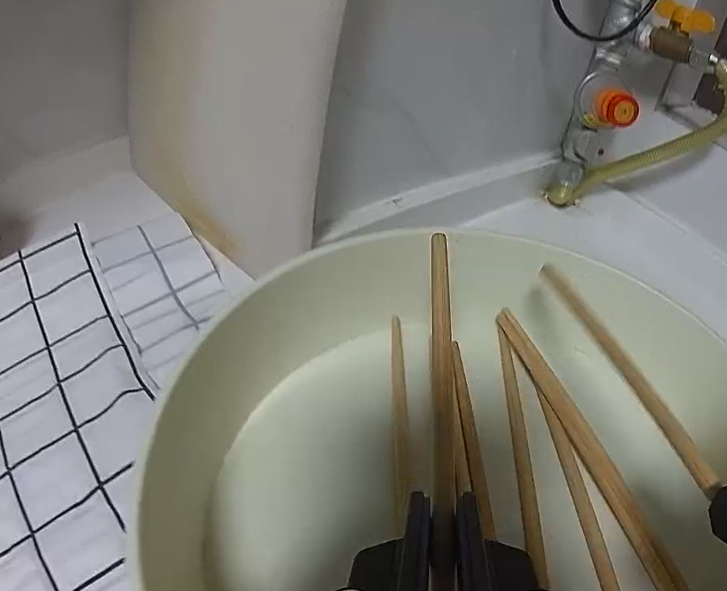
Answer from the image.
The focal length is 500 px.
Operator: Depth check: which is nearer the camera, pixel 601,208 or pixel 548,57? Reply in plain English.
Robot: Pixel 548,57, I think.
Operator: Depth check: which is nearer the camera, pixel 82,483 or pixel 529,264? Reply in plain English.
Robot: Pixel 82,483, I think.
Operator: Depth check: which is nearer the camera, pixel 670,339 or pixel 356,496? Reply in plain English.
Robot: Pixel 356,496, I think.
